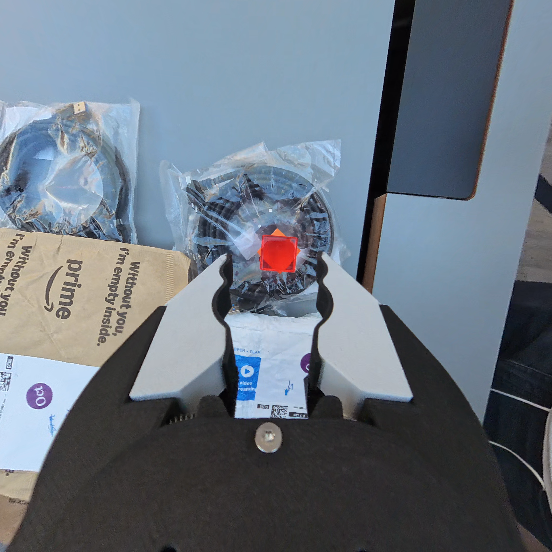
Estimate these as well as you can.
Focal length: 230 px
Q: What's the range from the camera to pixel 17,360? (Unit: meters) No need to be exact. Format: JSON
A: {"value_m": 0.22}
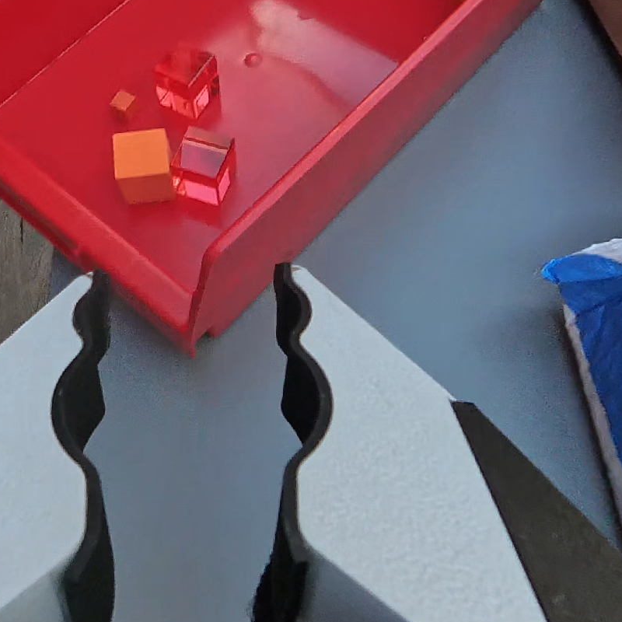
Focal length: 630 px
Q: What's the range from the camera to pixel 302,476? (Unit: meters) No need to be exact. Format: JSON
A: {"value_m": 0.08}
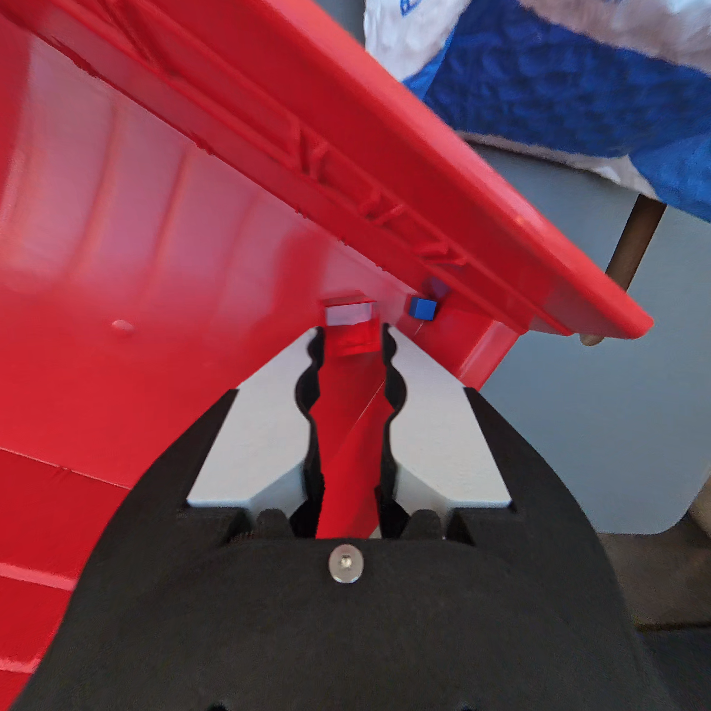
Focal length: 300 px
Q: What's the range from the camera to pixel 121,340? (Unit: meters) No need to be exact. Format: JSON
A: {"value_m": 0.15}
